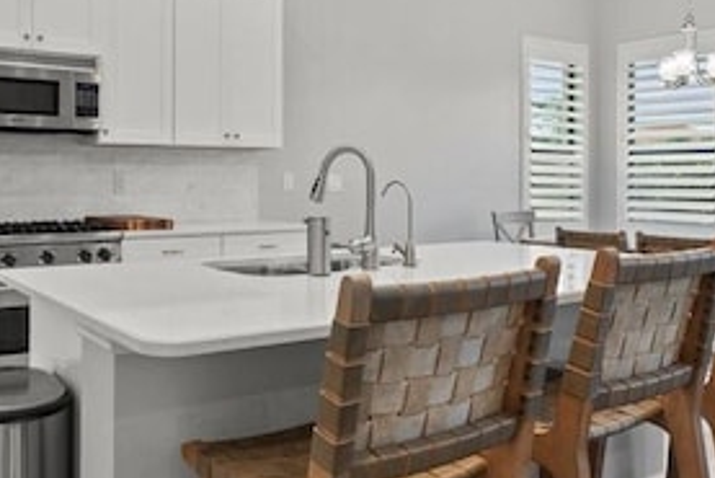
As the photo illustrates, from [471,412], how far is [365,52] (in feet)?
15.2

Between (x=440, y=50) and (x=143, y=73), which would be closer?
(x=143, y=73)

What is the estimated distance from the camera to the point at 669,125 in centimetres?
701

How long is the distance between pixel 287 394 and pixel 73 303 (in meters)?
0.56

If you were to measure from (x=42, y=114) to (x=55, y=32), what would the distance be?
43 centimetres

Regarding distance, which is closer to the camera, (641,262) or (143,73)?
(641,262)

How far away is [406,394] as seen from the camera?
1393 mm

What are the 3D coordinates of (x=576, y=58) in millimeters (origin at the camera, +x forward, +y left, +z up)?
(7338, -1872, 1584)

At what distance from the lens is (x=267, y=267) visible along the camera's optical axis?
8.39ft

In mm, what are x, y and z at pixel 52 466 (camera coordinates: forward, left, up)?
(1905, 730, -541)

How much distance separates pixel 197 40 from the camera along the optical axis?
4.58 m

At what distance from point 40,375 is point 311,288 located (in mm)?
743

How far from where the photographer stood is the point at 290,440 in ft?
5.76

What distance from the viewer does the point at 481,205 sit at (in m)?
6.70

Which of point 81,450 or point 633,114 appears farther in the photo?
point 633,114

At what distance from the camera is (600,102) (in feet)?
24.6

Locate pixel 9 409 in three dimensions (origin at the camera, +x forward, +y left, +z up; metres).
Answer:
(1.83, 0.81, -0.39)

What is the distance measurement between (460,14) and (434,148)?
1.09m

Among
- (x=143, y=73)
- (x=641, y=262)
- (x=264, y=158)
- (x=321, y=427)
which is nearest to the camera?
(x=321, y=427)

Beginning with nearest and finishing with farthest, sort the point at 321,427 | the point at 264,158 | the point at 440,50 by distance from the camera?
the point at 321,427, the point at 264,158, the point at 440,50

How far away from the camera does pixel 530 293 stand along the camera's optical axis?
58.0 inches

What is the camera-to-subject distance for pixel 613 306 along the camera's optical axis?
1.75m

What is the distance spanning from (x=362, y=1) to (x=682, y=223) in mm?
3218
